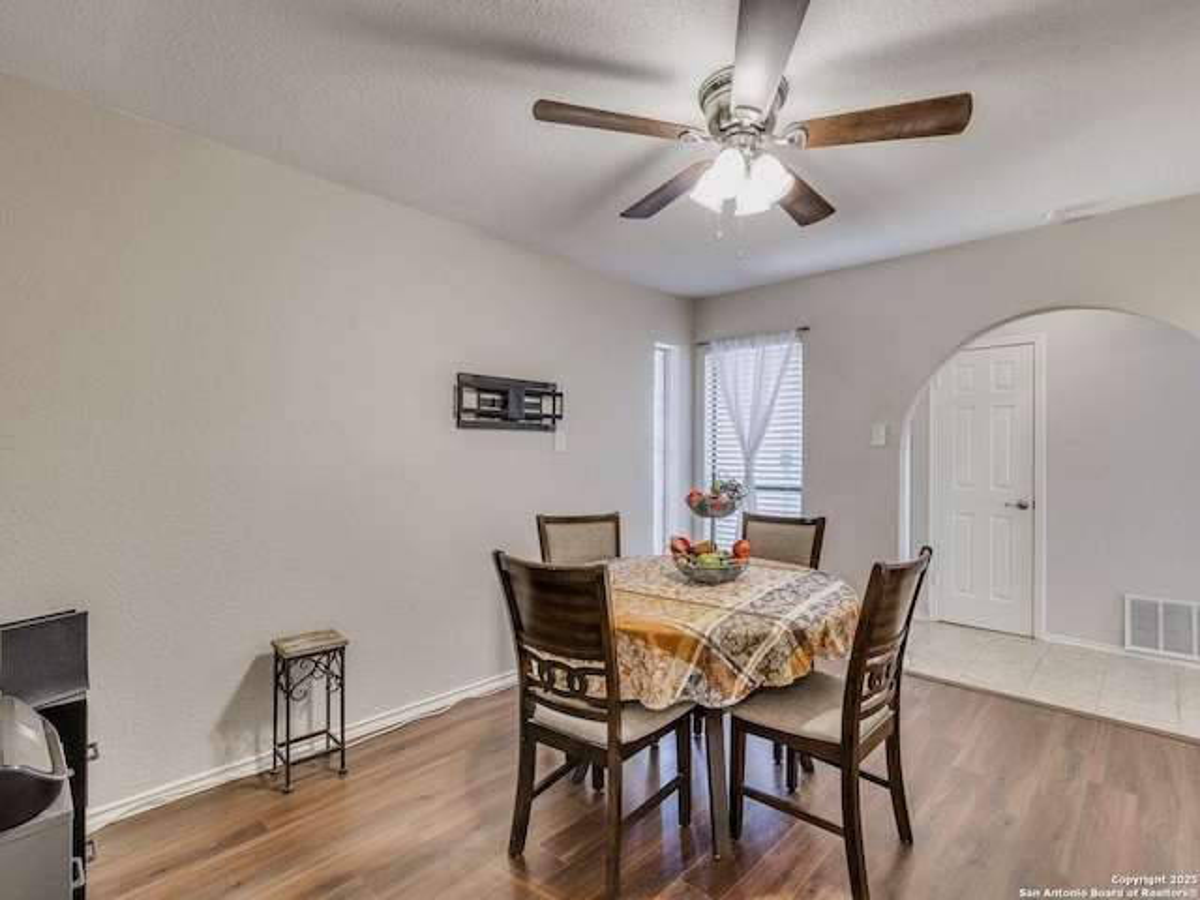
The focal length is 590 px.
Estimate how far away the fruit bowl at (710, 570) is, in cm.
216.8
